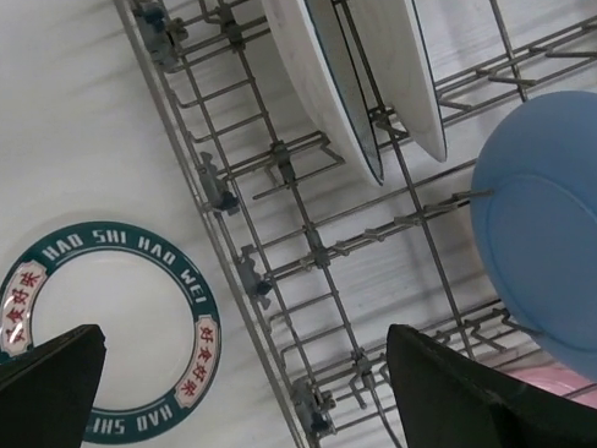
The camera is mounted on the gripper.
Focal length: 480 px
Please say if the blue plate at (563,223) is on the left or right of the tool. right
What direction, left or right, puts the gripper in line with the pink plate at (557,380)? right
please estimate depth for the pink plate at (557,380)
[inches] 17
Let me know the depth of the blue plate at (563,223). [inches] 11
